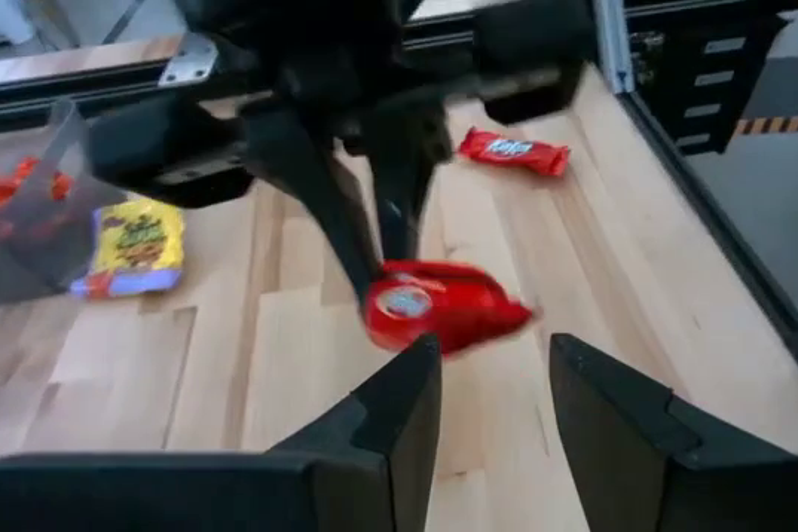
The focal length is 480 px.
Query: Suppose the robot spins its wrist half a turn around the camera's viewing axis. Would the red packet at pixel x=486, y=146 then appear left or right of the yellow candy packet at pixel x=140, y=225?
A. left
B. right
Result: A
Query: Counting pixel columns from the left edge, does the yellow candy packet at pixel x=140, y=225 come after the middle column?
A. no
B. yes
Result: A
